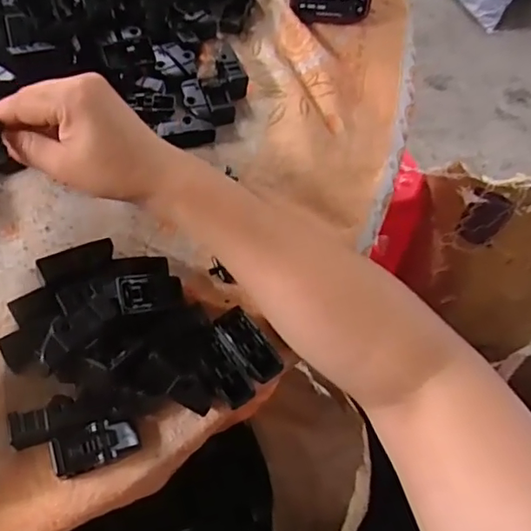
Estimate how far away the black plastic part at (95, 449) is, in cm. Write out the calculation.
Edge pixels: (52, 461), (136, 430)
Actual span: about 5.1 cm
Span in the image = sqrt((136 - 52)^2 + (461 - 430)^2) = 90 px
Focal length: about 540 px
Distance from the camera = focal length * actual span / span in the image = 540 * 5.1 / 90 = 30.6 cm
